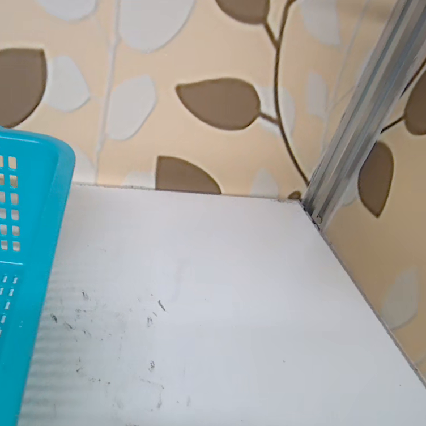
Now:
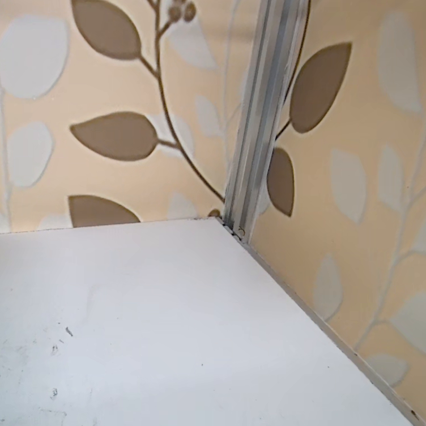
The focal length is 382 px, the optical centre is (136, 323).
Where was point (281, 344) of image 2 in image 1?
[357, 353]
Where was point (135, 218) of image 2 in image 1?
[218, 189]
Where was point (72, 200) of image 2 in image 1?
[161, 160]
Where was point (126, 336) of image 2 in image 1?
[213, 320]
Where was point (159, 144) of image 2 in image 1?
[260, 117]
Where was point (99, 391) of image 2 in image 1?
[191, 371]
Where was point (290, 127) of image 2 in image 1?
[402, 124]
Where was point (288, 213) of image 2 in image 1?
[376, 214]
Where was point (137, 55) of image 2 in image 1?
[262, 20]
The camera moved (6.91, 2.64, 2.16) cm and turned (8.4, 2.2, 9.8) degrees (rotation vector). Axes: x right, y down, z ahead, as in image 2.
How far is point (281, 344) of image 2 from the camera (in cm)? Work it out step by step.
Match in image 1: (357, 353)
Lens distortion: small
Without the rotation = (357, 353) rotated by (-8.4, -2.2, -9.8) degrees = (348, 372)
Disparity in x = 348 - 281 = 67 px
Pixels from centre = 348 - 136 = 212 px
Depth = (focal length × move right - pixels from centre × move ahead) / disparity = (382 × 6.91 - 212 × 2.16) / 67 = (2639.62 - 457.92) / 67 = 2181.7 / 67 = 32.6 cm
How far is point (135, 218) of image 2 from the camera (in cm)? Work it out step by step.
Match in image 1: (218, 189)
Lens distortion: small, but non-square pixels can throw off triangulation
Estimated depth ≈ 54.2 cm
